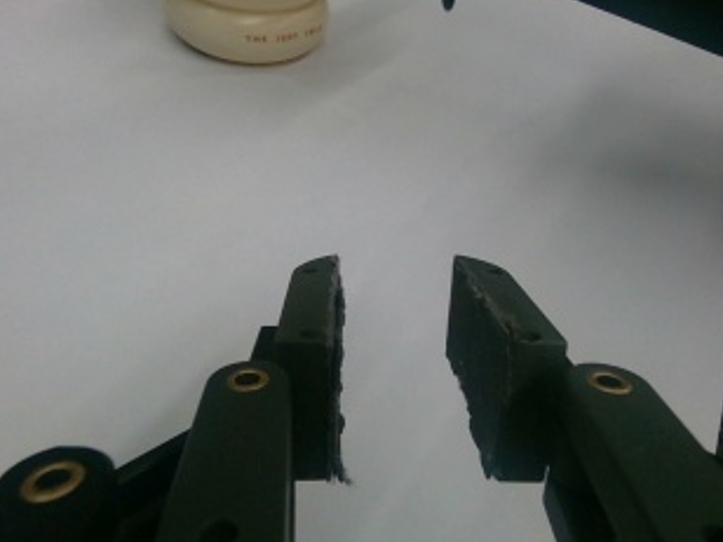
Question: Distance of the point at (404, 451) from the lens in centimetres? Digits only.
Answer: 18.0

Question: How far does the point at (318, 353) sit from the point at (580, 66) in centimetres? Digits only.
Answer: 38.2

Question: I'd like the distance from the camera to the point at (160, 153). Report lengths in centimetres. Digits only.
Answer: 25.0

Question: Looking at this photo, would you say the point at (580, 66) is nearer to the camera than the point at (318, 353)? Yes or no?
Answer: No.

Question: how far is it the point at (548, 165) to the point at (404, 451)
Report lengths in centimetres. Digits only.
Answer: 19.5

